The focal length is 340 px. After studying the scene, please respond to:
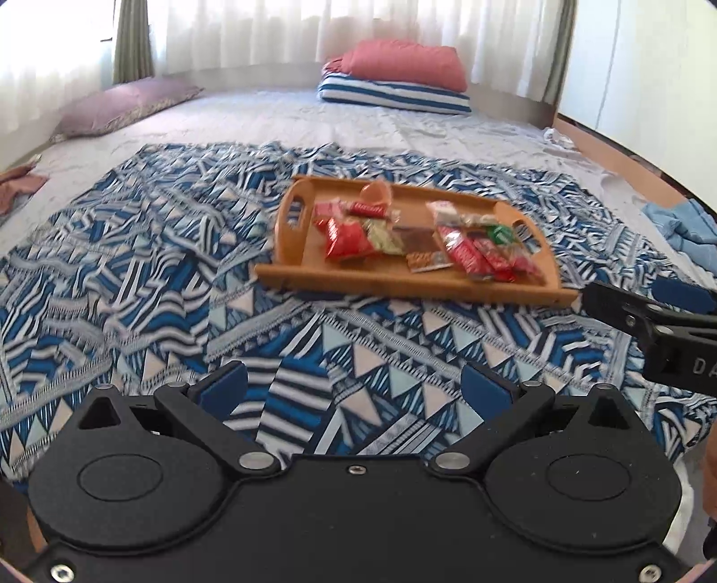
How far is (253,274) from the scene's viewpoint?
350 millimetres

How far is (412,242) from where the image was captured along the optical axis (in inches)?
15.65

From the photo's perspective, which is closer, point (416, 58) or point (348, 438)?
point (348, 438)

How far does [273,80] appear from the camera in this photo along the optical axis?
145.3 cm

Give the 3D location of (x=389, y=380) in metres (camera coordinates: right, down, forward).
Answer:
(0.028, 0.082, 0.271)

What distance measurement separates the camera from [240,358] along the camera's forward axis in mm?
269

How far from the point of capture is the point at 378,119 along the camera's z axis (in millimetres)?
1014

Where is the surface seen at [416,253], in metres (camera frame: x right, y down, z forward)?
(0.071, -0.034, 0.389)

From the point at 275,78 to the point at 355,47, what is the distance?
461 millimetres

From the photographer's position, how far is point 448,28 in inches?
51.36

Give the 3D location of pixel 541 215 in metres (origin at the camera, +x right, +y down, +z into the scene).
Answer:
(0.357, -0.128, 0.567)

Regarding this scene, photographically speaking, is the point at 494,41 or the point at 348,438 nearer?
the point at 348,438

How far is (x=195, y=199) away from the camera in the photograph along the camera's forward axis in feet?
1.548

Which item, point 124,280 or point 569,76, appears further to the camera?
point 569,76

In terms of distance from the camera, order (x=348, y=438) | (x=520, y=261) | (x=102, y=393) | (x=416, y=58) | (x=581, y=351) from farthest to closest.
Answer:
(x=416, y=58) → (x=520, y=261) → (x=581, y=351) → (x=348, y=438) → (x=102, y=393)

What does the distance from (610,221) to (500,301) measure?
1.771 feet

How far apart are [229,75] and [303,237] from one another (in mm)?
1540

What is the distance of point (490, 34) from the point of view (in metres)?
1.293

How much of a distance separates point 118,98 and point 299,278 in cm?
135.9

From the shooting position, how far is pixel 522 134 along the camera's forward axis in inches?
47.31

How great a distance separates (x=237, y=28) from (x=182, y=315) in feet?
5.479

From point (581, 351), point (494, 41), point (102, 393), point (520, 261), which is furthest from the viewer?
point (494, 41)

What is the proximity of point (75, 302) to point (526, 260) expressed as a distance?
552mm
